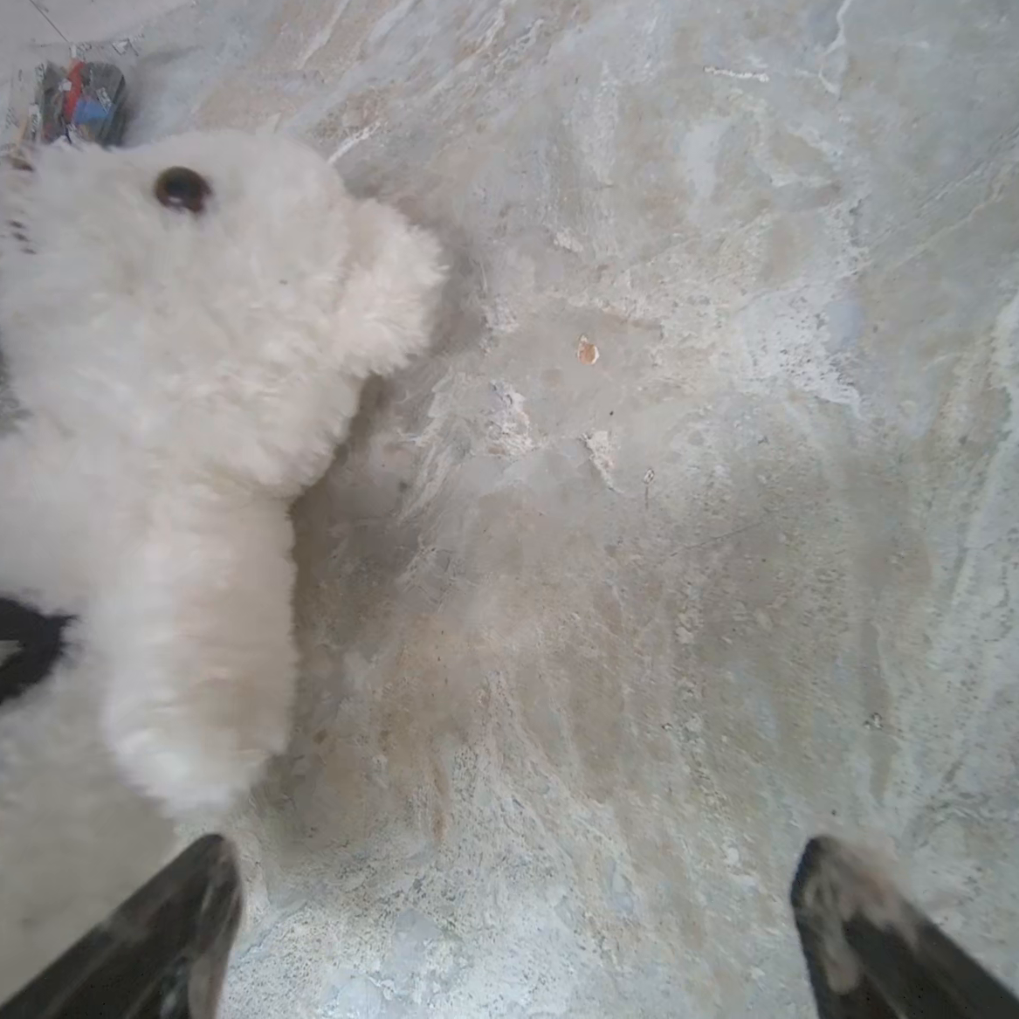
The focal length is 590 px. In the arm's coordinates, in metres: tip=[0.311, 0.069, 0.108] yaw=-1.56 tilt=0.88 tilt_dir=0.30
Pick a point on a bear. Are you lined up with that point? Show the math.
Bear: at (170, 362)
Where the gripper would land if it went straight down: (601, 824)
Error right in the image ≈ -0.109 m
Error up in the image ≈ 0.123 m
Image right, in the arm's axes = (cos(yaw), sin(yaw)) = (cos(-1.56), sin(-1.56)) = (0.011, -1.000)
Image up, in the arm's axes = (-sin(yaw), cos(yaw)) = (1.000, 0.011)
Move = error right * image right + error up * image up = -0.109 * (0.011, -1.000) + 0.123 * (1.000, 0.011) = (0.122, 0.110) m
New position = tip + move = (0.311, 0.069) + (0.122, 0.110) = (0.433, 0.179) m
Length of the move = sqrt(0.122^2 + 0.110^2) = 0.164 m
Lined up (within 0.02 m)? 0.164 >= 0.02, so no
